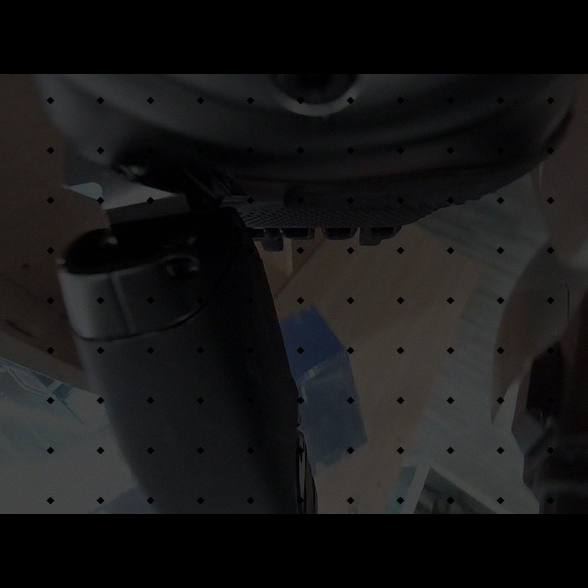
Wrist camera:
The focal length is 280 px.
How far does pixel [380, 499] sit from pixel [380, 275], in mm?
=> 514 millimetres
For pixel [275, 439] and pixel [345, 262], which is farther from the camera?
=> pixel [345, 262]
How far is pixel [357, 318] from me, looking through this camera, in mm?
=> 704 millimetres
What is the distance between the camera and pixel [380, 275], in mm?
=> 767 millimetres
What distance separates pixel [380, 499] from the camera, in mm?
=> 550 millimetres
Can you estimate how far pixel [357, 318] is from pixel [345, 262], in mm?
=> 165 millimetres
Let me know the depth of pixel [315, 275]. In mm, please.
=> 740 millimetres
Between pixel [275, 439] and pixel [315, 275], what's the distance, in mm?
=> 680 millimetres
